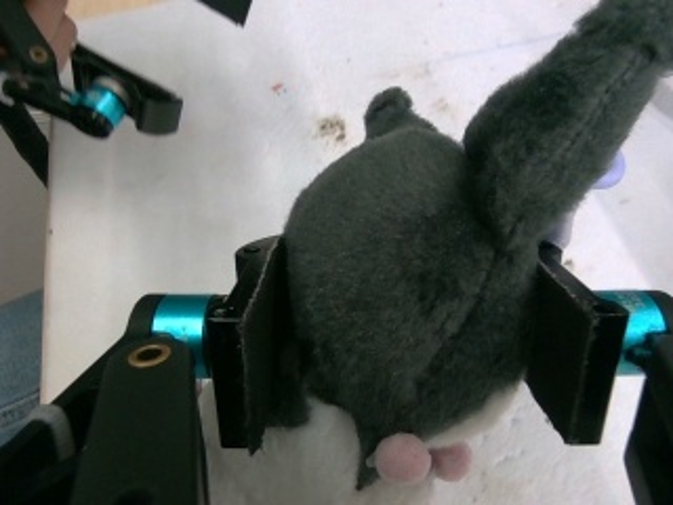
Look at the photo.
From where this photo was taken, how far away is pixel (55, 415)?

0.064 metres

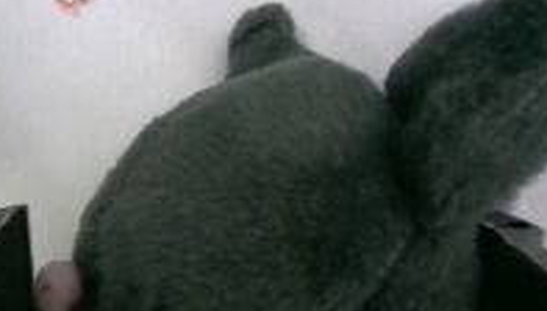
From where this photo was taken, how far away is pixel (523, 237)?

0.087 metres

